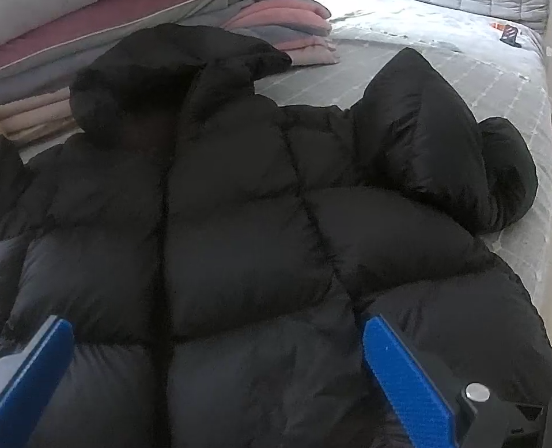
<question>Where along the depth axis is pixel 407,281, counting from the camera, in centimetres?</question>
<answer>Roughly 26.2 cm.</answer>
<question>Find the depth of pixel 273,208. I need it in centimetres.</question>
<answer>33.6 cm.</answer>
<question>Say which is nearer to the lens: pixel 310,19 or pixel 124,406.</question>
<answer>Pixel 124,406 is closer.</answer>
